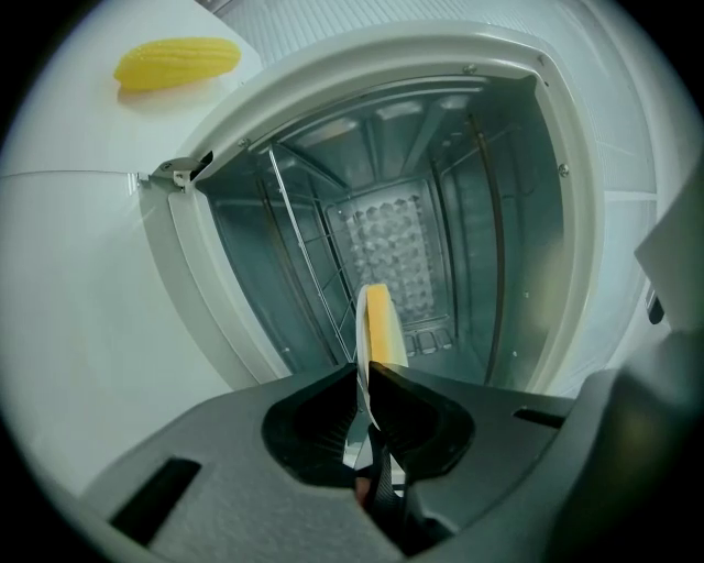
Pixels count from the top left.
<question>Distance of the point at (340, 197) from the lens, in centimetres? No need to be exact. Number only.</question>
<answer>26</answer>
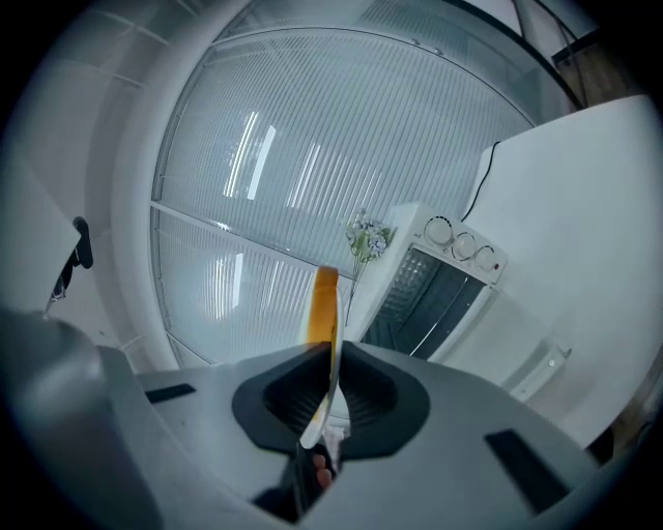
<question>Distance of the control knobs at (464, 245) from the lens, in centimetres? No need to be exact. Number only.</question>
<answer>23</answer>
